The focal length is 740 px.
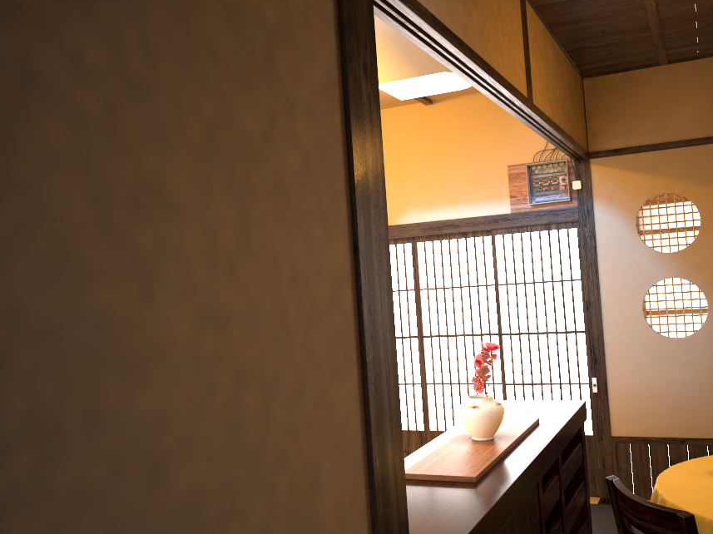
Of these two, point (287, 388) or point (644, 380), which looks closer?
point (287, 388)

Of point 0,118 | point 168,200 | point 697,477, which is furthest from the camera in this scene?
point 697,477

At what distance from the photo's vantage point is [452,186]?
576 cm

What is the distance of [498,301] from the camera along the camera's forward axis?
562cm

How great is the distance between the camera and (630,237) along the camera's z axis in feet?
17.0

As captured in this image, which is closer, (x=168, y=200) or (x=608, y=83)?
(x=168, y=200)

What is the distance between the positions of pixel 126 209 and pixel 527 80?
9.44 feet

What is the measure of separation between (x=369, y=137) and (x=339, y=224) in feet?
0.91

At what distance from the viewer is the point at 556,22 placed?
13.5 ft

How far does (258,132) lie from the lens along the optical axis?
139cm

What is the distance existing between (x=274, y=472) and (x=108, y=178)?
2.05 ft

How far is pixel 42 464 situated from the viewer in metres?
0.91

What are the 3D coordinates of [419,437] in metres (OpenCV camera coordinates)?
(0.51, 1.38, 5.95)

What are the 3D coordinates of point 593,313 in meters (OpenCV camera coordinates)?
(1.71, 0.33, 5.29)

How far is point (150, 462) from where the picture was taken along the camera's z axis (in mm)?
1075

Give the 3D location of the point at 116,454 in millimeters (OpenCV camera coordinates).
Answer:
(-326, 255, 1020)

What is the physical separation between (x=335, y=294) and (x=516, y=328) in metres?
6.05

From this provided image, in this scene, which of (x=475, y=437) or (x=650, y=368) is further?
(x=650, y=368)

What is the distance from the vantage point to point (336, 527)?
1.56m

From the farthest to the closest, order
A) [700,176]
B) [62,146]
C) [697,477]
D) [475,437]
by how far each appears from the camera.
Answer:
[700,176]
[697,477]
[475,437]
[62,146]

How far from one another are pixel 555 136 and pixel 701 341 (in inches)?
72.7

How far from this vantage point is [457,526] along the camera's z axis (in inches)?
79.8

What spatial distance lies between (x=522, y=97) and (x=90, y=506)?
9.51 ft
